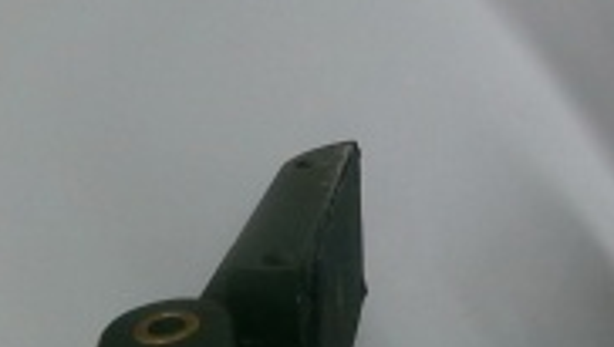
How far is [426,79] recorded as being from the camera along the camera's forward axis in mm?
156

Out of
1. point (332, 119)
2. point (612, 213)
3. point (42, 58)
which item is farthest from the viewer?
point (42, 58)

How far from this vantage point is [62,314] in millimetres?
160

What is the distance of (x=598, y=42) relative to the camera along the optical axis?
0.14m

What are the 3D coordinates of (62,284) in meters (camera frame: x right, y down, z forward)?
(-0.048, 0.023, 0.164)

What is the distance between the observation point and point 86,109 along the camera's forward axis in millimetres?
185

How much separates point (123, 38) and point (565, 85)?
0.11 m

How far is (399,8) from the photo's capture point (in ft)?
0.55

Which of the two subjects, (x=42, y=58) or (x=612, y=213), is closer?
(x=612, y=213)

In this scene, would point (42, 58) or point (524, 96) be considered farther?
point (42, 58)

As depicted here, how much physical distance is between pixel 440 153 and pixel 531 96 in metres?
0.02

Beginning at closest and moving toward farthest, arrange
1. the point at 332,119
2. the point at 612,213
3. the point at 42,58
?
1. the point at 612,213
2. the point at 332,119
3. the point at 42,58

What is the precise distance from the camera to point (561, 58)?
0.479ft

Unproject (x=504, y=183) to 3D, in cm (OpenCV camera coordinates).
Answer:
(3.8, 0.2, 13.8)

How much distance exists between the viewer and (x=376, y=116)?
0.16 meters

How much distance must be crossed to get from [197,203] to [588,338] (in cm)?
8.5

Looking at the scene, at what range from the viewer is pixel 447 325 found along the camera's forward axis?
0.13 meters

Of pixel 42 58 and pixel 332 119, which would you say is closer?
pixel 332 119

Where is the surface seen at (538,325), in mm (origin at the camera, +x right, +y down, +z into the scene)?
(40, 27, 123)

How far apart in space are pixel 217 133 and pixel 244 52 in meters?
0.02

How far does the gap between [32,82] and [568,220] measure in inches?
5.30

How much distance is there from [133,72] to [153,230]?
44mm

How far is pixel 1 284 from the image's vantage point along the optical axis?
0.554 ft
